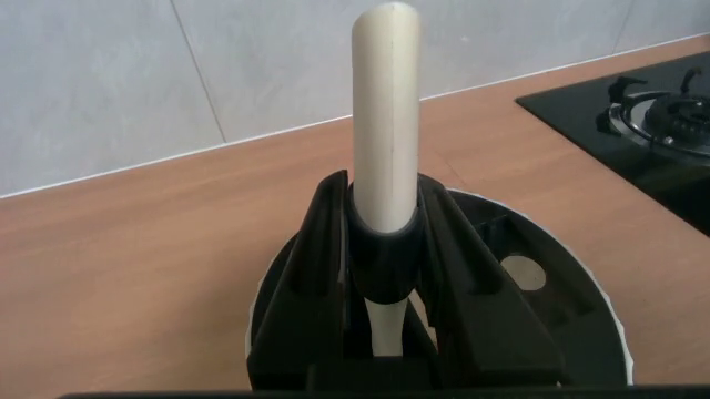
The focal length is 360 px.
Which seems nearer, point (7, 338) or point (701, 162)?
point (7, 338)

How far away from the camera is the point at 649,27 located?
0.781 metres

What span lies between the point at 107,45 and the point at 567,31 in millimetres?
816

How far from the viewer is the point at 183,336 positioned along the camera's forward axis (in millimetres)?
356

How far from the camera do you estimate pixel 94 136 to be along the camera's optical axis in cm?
56.2

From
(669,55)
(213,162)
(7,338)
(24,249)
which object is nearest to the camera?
(7,338)

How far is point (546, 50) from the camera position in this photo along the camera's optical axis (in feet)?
2.386

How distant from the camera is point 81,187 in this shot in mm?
545

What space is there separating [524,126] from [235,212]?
1.625 feet

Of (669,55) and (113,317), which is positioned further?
(669,55)

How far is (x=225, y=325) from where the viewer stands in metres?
0.364

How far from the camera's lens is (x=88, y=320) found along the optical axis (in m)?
0.372

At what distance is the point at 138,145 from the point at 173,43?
0.185m

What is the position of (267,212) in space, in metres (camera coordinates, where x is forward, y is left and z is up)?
(0.490, 0.117, -0.012)

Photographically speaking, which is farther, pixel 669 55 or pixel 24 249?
pixel 669 55

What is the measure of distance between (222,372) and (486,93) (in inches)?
26.41

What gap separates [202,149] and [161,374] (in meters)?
0.403

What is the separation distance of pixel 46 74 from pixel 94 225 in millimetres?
222

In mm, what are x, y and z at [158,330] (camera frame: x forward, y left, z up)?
(362, 199, -130)

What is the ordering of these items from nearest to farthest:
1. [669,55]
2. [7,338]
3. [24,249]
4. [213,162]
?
[7,338], [24,249], [213,162], [669,55]

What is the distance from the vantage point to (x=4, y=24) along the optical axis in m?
0.445

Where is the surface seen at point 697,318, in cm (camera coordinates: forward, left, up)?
(35.7, -34.8, -11.7)

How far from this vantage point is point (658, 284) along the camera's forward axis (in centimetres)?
38.8
